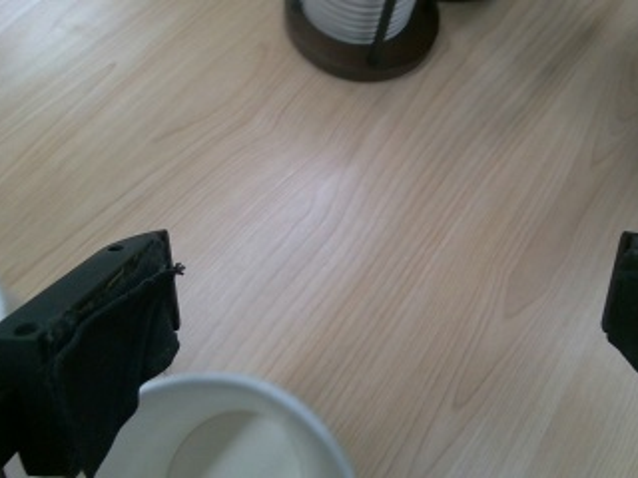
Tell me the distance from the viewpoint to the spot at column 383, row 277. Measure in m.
0.242
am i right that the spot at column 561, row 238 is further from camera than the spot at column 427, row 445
yes
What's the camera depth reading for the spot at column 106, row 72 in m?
0.274
